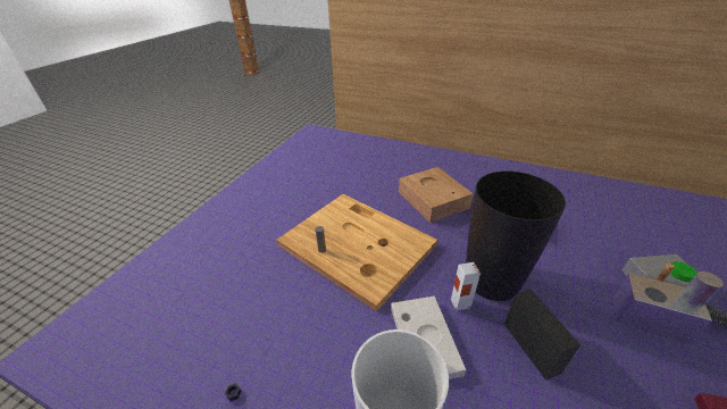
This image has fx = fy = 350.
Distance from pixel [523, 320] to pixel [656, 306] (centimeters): 14.4
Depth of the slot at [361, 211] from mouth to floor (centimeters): 1.0
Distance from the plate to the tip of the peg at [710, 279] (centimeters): 3.8
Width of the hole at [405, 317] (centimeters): 1.1
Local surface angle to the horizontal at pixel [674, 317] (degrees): 89
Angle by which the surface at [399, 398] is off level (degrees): 0
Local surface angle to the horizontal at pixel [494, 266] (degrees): 85
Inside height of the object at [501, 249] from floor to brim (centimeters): 13.2
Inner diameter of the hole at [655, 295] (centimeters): 2.1
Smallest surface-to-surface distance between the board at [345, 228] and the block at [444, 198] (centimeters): 3.8
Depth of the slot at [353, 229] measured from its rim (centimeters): 0.4
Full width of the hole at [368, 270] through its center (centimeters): 2.3
